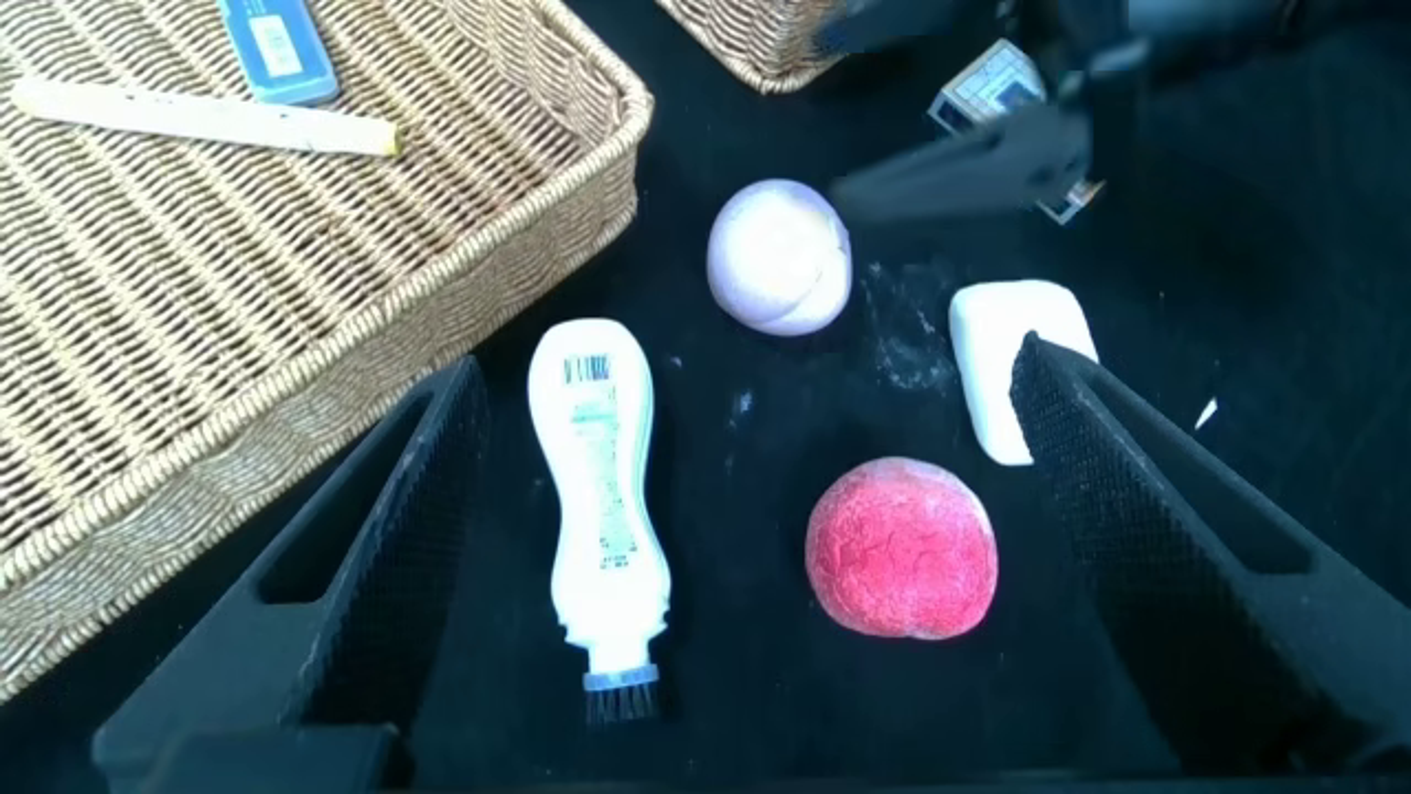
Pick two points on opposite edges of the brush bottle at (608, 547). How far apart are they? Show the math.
True size ≈ 13.6 cm
Edges: (581, 321), (626, 687)
Size in the image = √((626 − 581)² + (687 − 321)²) = 369 px
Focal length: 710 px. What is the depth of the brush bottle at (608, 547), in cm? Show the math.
Distance = focal length × true size / size in the image = 710 × 13.6 / 369 = 26.2 cm
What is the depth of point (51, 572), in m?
0.208
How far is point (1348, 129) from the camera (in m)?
0.437
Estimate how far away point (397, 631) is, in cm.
8.3
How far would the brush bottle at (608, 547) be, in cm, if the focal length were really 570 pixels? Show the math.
Distance = focal length × true size / size in the image = 570 × 13.6 / 369 = 21.0 cm
